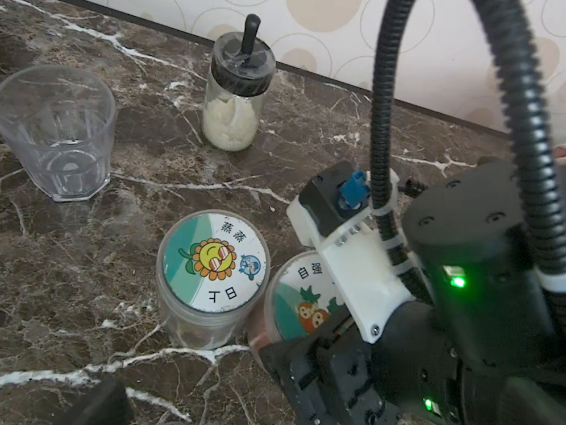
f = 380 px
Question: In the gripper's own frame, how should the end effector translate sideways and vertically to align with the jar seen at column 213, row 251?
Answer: left 7.6 cm / down 8.4 cm

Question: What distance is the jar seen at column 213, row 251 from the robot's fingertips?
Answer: 20.9 cm

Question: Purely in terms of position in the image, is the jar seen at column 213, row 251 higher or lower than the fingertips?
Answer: higher

